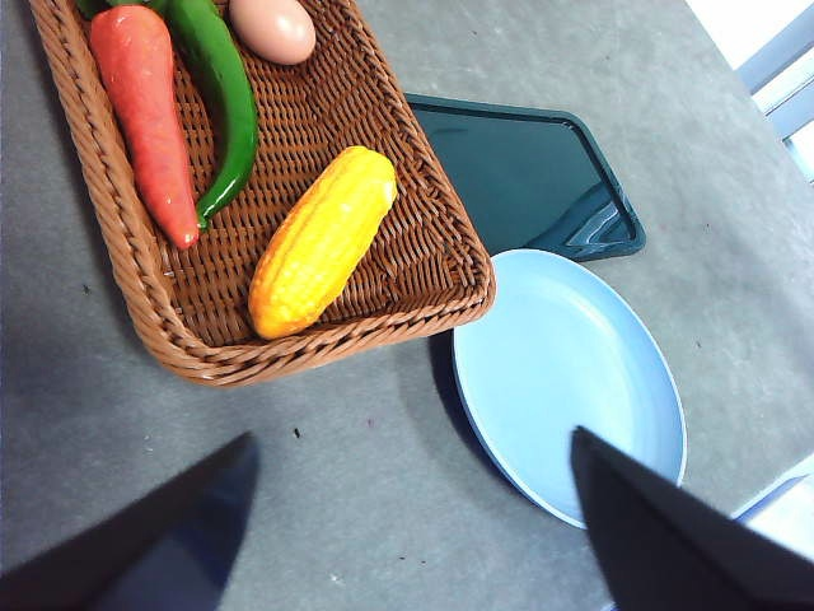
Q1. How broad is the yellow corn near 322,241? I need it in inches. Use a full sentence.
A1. Side to side, the width of the yellow corn near 322,241 is about 1.7 inches.

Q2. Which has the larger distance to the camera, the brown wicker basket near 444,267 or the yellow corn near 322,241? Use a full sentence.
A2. Of the pair the brown wicker basket near 444,267 and the yellow corn near 322,241, the one farther out is the brown wicker basket.

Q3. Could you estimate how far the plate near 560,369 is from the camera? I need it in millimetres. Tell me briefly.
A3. The plate near 560,369 sits 425 millimetres from the camera.

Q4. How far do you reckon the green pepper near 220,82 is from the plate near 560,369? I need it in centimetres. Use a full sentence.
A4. From the green pepper near 220,82 to the plate near 560,369 it is 29.5 centimetres.

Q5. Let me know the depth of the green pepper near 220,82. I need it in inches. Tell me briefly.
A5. The green pepper near 220,82 sits 13.3 inches from the camera.

